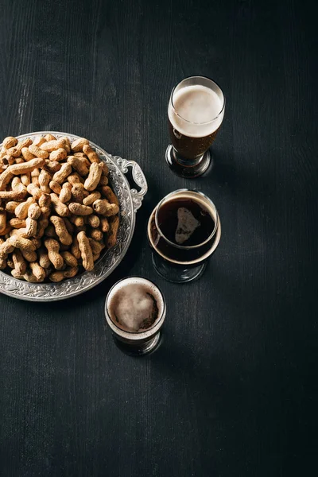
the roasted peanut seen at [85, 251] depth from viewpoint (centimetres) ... 97
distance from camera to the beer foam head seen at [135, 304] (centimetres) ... 97
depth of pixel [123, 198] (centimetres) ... 103
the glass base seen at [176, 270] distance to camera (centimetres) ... 103
